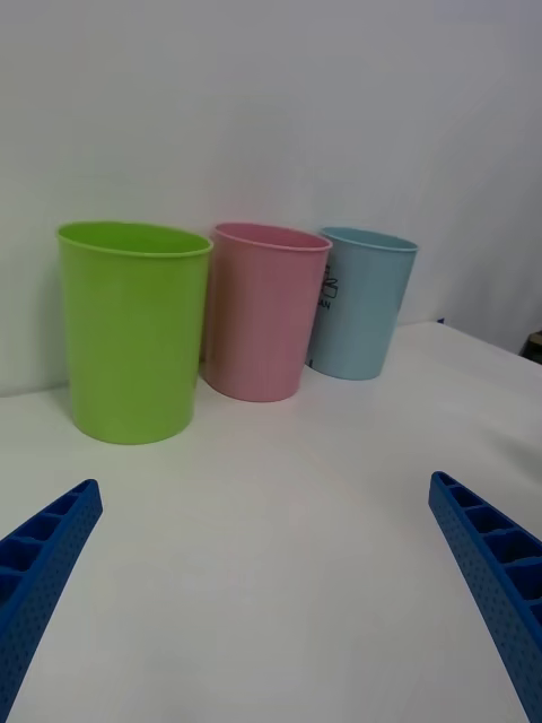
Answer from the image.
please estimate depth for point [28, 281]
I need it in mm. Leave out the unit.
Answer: 499
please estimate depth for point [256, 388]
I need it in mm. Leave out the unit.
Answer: 593
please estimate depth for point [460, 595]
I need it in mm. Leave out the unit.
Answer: 369
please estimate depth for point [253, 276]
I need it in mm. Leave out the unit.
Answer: 530
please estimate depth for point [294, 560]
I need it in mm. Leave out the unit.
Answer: 378
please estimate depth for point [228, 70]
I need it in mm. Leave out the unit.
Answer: 525
